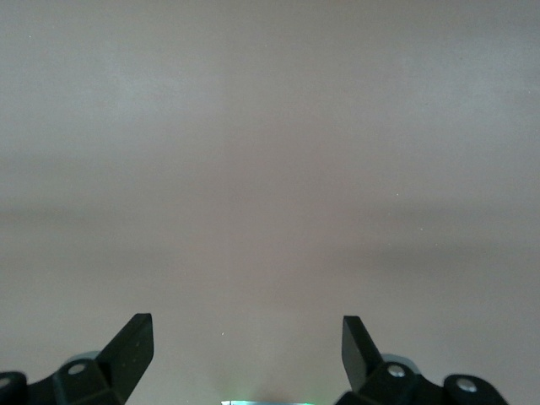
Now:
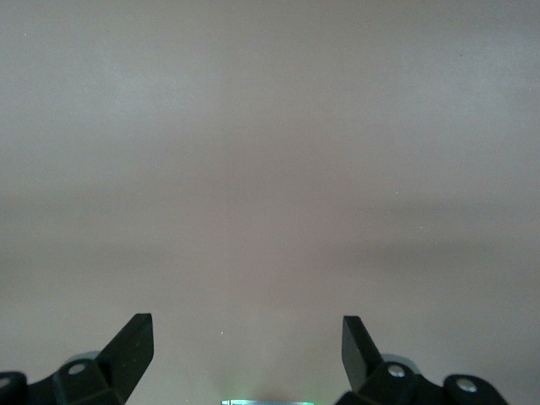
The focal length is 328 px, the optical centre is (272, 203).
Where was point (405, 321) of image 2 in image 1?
[405, 322]
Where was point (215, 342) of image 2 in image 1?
[216, 342]
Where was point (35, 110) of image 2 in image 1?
[39, 110]
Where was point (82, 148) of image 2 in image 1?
[84, 148]
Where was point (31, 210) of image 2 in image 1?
[33, 210]
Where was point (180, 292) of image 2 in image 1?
[181, 292]
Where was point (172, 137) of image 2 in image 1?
[174, 138]
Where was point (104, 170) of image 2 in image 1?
[106, 171]
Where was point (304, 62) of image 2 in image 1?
[305, 65]
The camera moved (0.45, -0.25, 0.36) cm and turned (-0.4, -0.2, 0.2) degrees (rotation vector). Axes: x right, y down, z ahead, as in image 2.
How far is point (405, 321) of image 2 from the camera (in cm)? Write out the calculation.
Match in image 1: (405, 322)
Lens distortion: small
With the camera's turn undone = (405, 322) rotated by (0.4, 0.2, -0.2) degrees = (406, 319)
Disparity in y = 319 - 321 = -2 px, too small to triangulate
Depth ≈ 61.8 cm
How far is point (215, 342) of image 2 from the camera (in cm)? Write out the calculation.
Match in image 1: (216, 342)
Lens distortion: small
With the camera's turn undone = (216, 342) rotated by (0.4, 0.2, -0.2) degrees = (218, 339)
Disparity in x = 218 - 215 = 3 px, too small to triangulate
Depth ≈ 64.4 cm
